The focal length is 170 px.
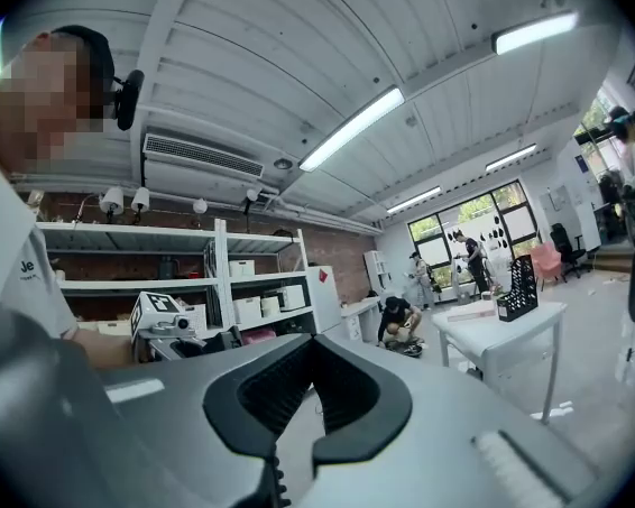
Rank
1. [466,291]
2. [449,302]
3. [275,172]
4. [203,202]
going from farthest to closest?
[449,302], [466,291], [275,172], [203,202]

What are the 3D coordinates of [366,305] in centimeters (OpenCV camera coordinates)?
(88.7, 93.9, 296.2)

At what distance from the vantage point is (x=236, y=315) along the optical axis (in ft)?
4.55

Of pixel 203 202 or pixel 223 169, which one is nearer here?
pixel 203 202

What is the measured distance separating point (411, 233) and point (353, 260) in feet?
7.11

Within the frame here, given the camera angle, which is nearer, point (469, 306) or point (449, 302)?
point (469, 306)

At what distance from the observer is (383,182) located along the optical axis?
3100mm

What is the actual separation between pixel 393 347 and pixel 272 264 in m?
2.19

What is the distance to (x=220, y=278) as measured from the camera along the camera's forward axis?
1.33m

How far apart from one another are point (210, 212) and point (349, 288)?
3.05m

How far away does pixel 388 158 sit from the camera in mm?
2394

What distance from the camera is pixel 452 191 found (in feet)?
12.27

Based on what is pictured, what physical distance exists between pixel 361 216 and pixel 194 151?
4105 mm

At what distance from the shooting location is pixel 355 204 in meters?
3.91

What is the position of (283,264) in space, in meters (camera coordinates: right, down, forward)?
(-0.541, 0.160, 2.653)

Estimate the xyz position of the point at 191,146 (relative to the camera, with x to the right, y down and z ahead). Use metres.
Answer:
(-1.219, -1.041, 1.253)

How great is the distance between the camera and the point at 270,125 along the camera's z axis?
59.39 inches

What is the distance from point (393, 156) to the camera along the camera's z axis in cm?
234.8

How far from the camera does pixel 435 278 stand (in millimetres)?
4316

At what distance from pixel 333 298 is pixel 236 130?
2.39 metres

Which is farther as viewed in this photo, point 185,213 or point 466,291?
point 466,291

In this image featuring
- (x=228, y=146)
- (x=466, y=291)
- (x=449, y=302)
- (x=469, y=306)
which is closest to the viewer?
(x=469, y=306)

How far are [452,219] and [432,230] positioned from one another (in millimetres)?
651
